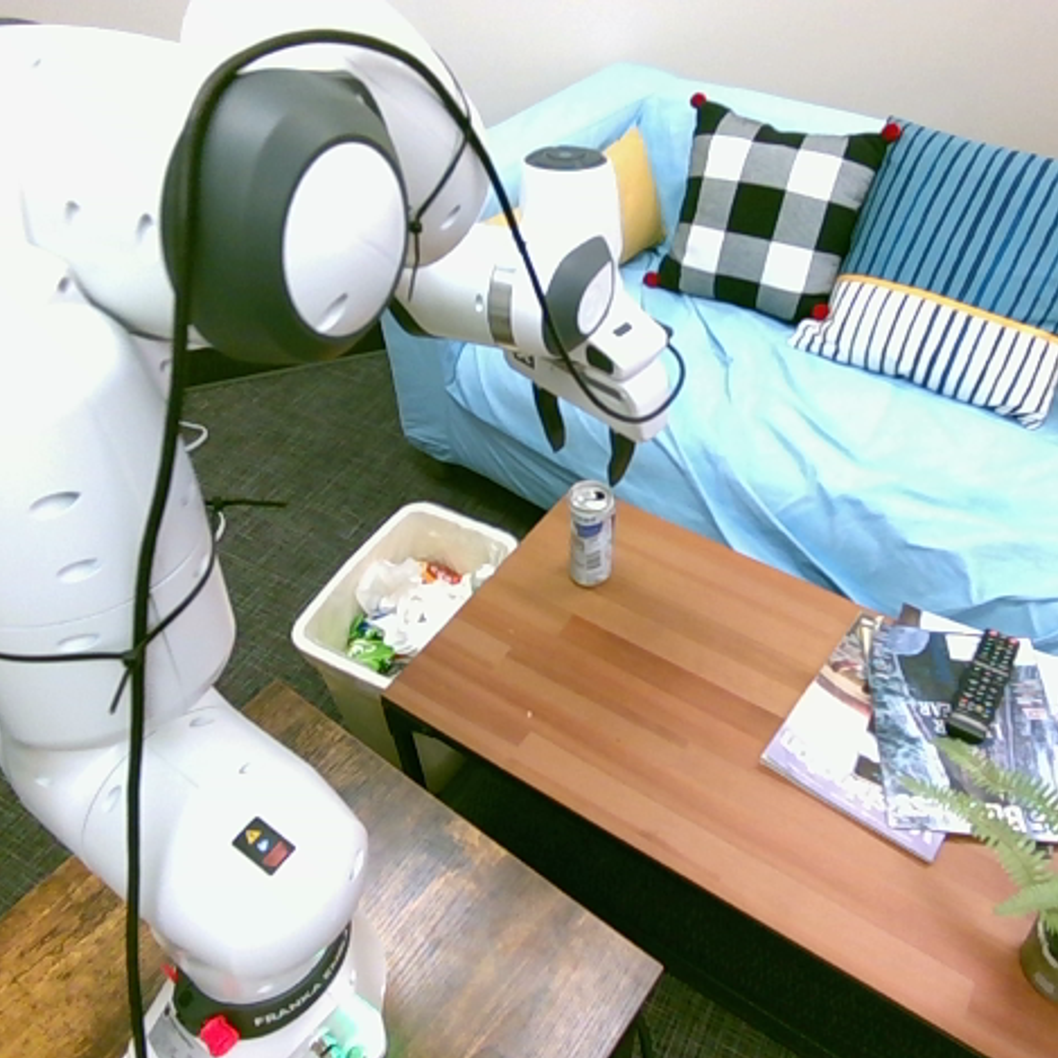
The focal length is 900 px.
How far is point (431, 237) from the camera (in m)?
0.49
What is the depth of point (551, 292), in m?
0.68
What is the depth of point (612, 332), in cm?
80.4
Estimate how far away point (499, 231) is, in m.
0.72
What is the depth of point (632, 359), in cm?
79.4
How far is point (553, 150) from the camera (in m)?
0.73
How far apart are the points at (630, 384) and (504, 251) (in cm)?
17.7
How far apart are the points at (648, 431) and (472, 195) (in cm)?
38.4
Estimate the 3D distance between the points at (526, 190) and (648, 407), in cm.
21.9
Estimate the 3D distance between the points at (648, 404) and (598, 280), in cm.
14.8
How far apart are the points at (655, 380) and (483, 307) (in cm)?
19.2
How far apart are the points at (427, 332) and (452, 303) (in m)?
0.05
